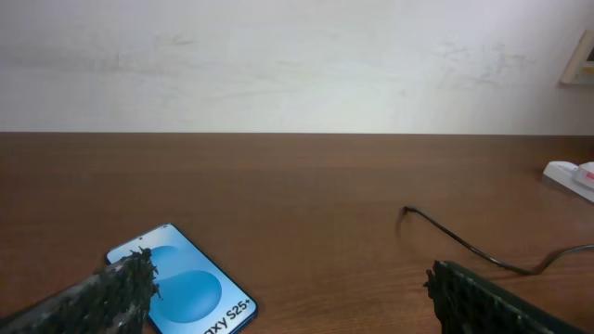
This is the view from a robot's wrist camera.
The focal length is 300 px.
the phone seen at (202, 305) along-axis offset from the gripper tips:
0.118 metres
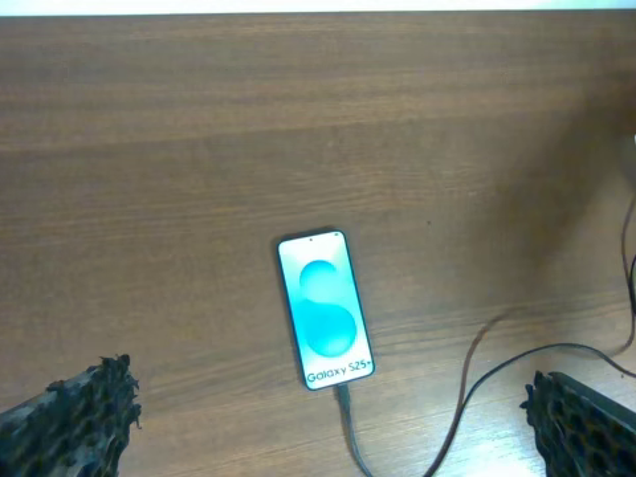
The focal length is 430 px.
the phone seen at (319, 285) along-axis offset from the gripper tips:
0.320 metres
